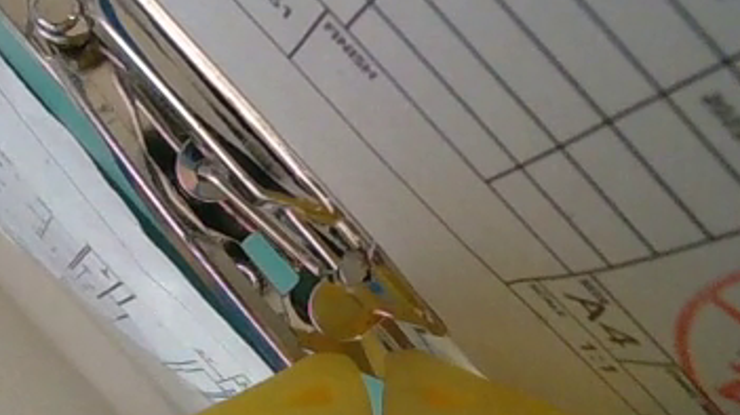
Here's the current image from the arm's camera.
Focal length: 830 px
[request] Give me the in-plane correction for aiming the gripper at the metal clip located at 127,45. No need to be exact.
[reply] 3 centimetres to the left, 3 centimetres up
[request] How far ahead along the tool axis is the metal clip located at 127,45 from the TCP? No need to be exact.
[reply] 2 centimetres
